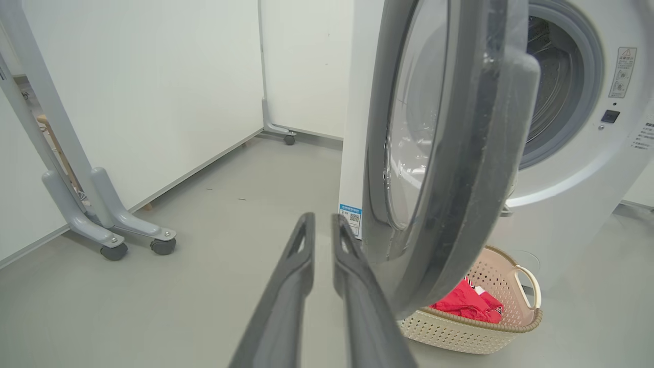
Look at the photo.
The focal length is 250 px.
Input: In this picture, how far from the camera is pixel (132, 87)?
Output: 27.3 inches
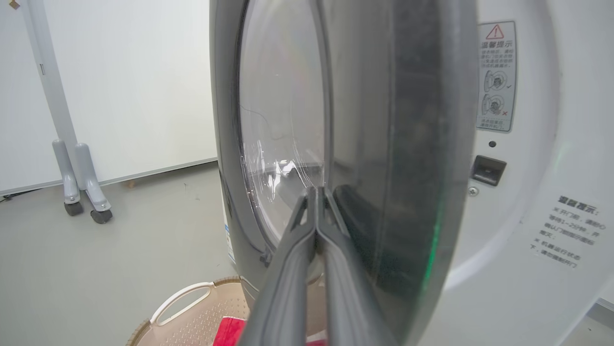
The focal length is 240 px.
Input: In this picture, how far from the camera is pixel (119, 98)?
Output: 32.0 inches
